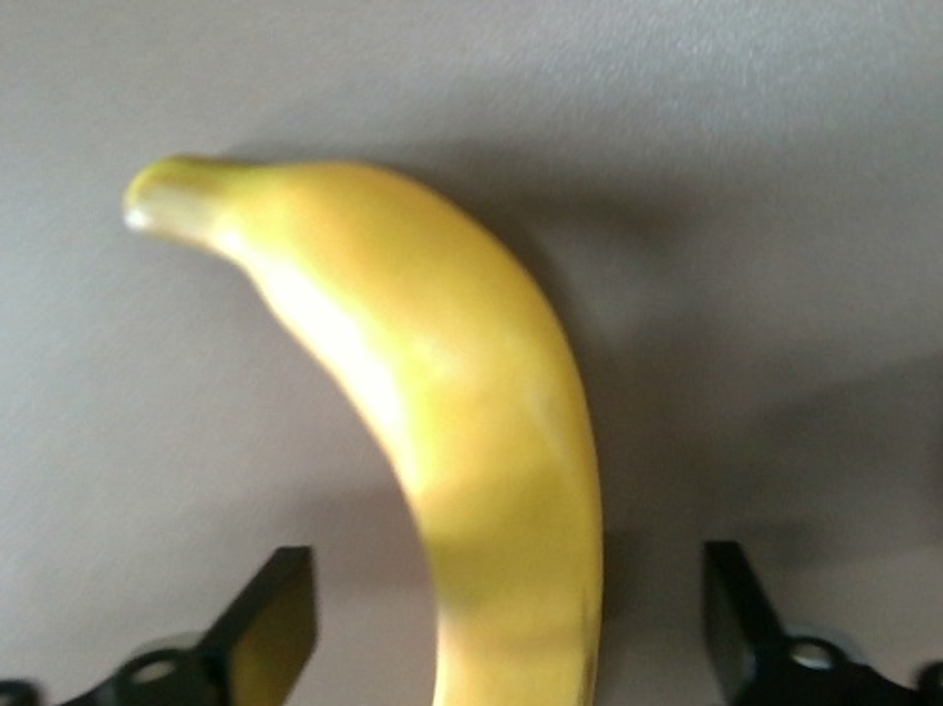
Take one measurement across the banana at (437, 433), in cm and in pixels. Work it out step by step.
Physical size ≈ 12.2 cm
Opposite edges: (279, 165), (594, 698)
Size in pixels = √((594 - 279)² + (698 - 165)²) = 619 px
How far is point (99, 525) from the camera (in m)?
0.174
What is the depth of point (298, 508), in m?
0.169
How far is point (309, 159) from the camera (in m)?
0.150
